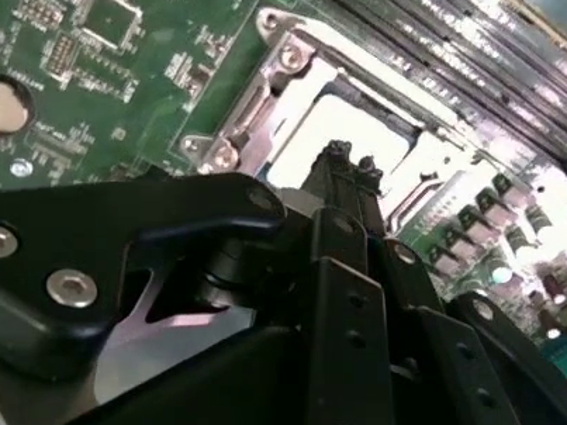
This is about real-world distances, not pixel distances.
(1) How much is the distance from the spot at pixel (162,211) to the spot at pixel (120,31)?
Solution: about 11.9cm
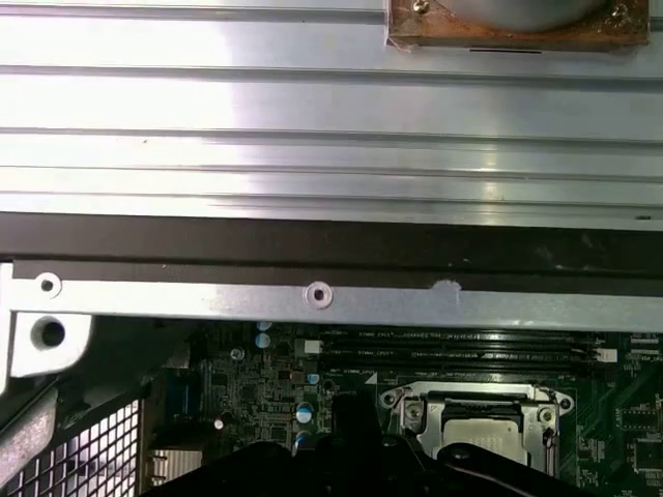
(2) How much is the distance from the spot at pixel (322,432) to the spot at pixel (650,340)?
Solution: about 18.3cm
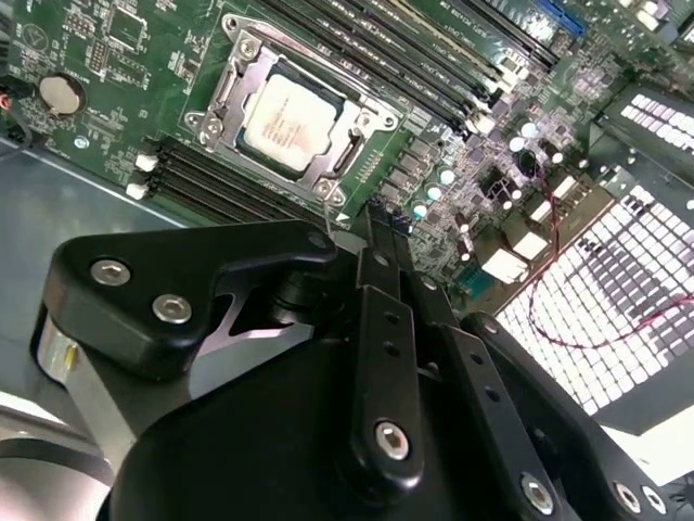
(3) How much is the distance from the spot at pixel (622,345) to the spot at pixel (78,190)?
Solution: about 29.1cm
